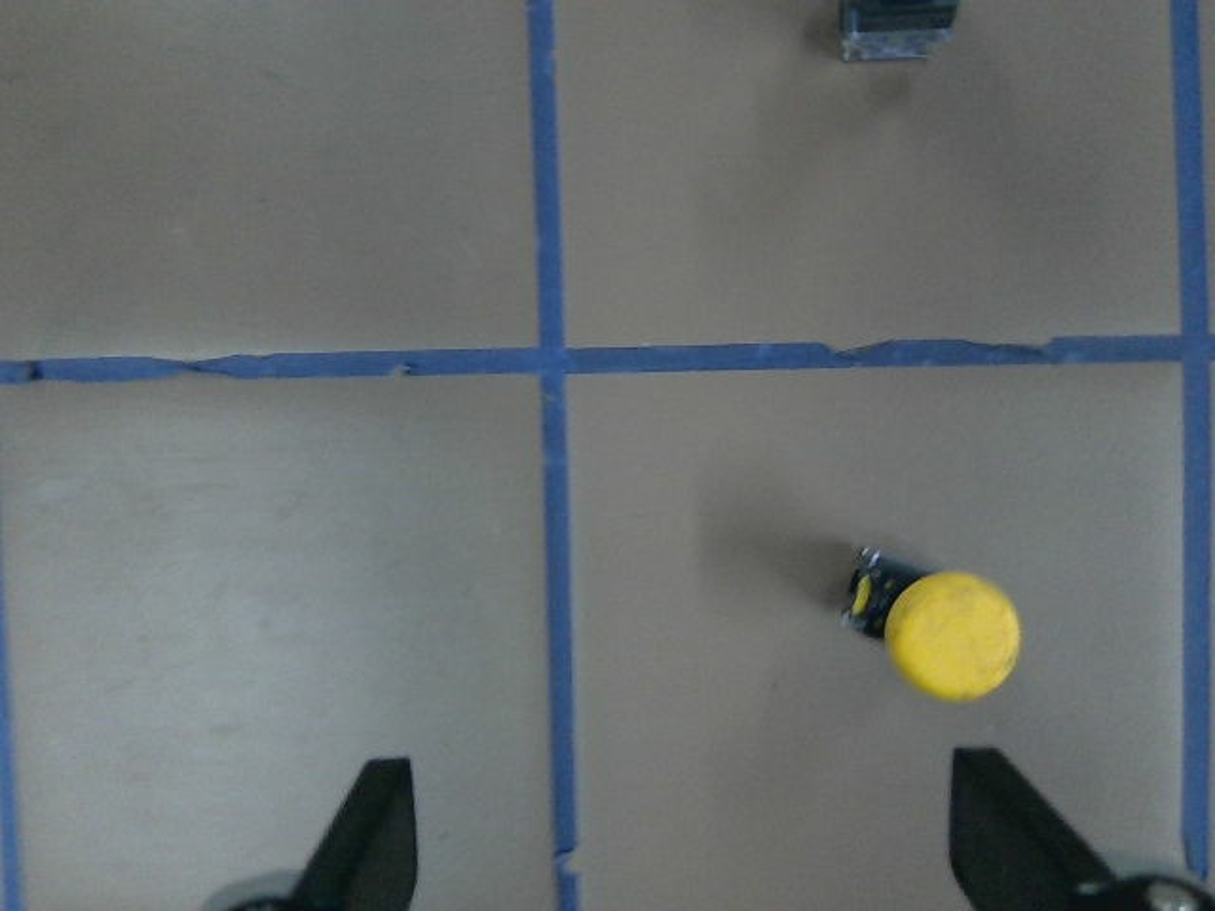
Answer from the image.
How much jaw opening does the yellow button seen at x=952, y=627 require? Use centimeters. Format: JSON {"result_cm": 3.9}
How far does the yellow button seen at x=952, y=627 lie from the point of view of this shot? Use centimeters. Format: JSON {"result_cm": 26.1}
